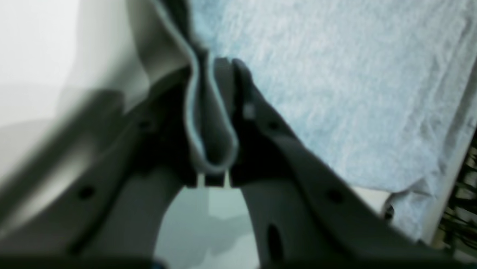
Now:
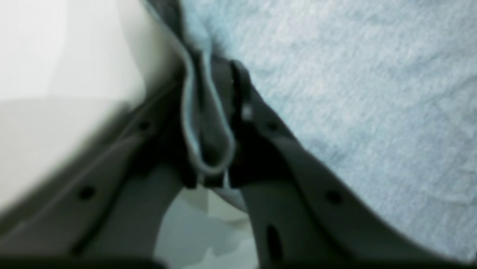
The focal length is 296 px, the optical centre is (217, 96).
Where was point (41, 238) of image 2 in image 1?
on the gripper
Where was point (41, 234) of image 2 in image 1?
on the gripper
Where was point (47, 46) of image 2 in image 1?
out of view
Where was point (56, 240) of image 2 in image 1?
on the gripper
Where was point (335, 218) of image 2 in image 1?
on the gripper
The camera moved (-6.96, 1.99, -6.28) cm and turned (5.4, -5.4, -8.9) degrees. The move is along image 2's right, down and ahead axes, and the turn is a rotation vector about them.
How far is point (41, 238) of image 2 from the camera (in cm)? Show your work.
Same point in image 1: it moves with the camera, so can't triangulate
Estimated depth ≈ 5.2 cm
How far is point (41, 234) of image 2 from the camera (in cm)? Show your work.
Same point in image 1: it moves with the camera, so can't triangulate
Estimated depth ≈ 5.3 cm
